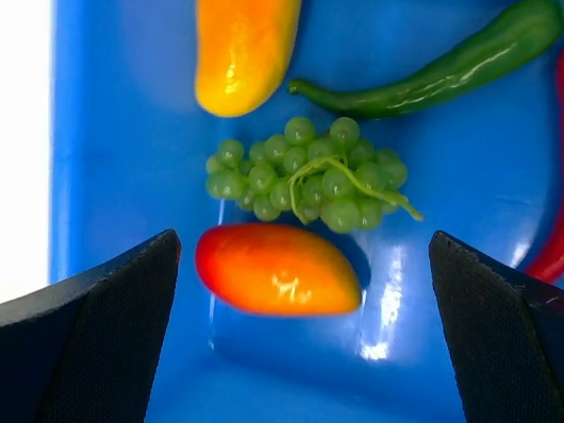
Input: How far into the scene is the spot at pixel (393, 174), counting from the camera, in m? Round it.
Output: Roughly 0.24 meters from the viewpoint.
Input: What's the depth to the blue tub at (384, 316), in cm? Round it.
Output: The blue tub at (384, 316) sits about 28 centimeters away.
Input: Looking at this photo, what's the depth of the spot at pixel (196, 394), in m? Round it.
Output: 0.30 meters.
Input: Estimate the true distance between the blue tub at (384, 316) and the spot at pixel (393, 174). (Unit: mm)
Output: roughly 104 millimeters
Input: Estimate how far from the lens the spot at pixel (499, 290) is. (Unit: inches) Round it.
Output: I'd estimate 4 inches.
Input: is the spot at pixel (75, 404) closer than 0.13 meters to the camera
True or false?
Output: True
